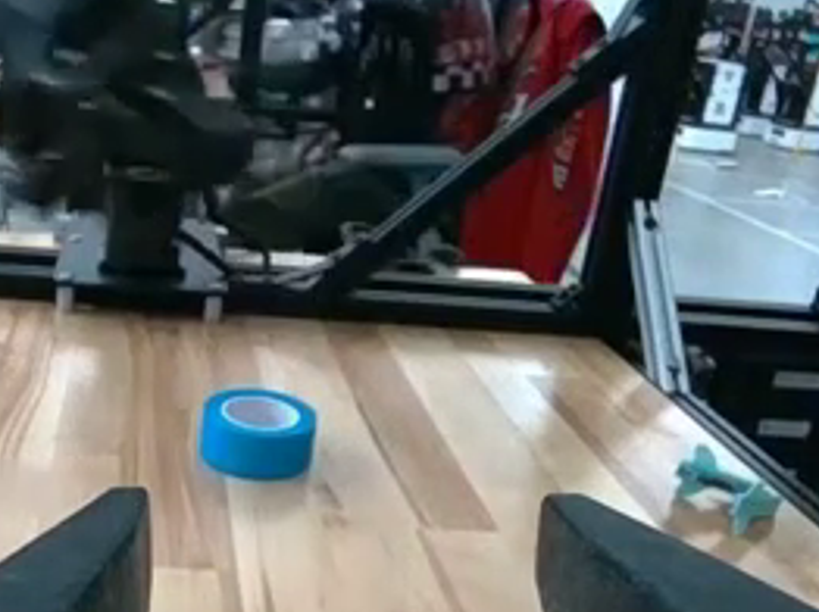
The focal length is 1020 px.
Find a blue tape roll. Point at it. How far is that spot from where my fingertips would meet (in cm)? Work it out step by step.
Where the fingertips would meet: at (355, 557), depth ≈ 11.0 cm
Blue tape roll: at (257, 432), depth ≈ 52.5 cm
Ahead = object depth - fingertip depth = 52.5 - 11.0 = 41.5 cm
Right of the fingertips ≈ -1.2 cm
Down from the fingertips ≈ 0.8 cm
Distance = √(ahead² + right² + down²) = √(41.5² + (-1.2)² + 0.8²) = 41.5 cm
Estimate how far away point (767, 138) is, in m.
3.922
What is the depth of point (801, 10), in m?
3.682
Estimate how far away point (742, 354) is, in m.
0.835
